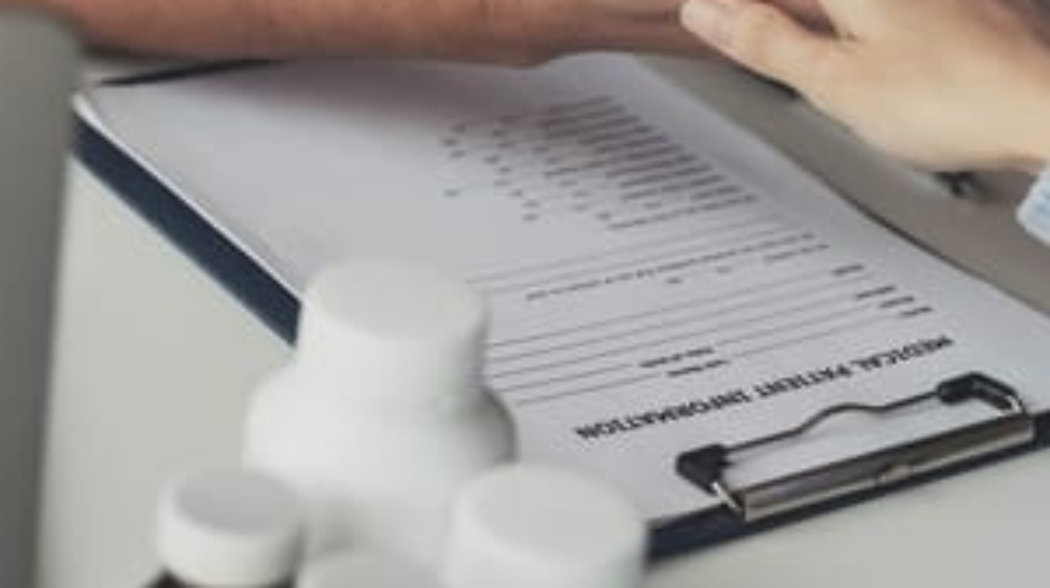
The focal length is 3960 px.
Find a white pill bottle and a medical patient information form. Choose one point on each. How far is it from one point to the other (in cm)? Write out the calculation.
White pill bottle: pixel (383, 407), depth ≈ 96.7 cm
Medical patient information form: pixel (607, 257), depth ≈ 127.6 cm
Difference in the image plane ≈ 7.0 cm
Depth difference = 127.6 − 96.7 = 30.9 cm
Straight-line distance = √(difference in the image plane² + depth difference²) = √(7.0² + 30.9²) = 31.7 cm
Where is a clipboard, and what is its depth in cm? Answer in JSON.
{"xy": [705, 463], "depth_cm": 115.6}
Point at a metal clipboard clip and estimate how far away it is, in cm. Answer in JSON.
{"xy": [869, 463], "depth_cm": 117.1}
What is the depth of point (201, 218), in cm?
126.3
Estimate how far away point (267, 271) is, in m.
1.232
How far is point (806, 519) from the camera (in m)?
1.158
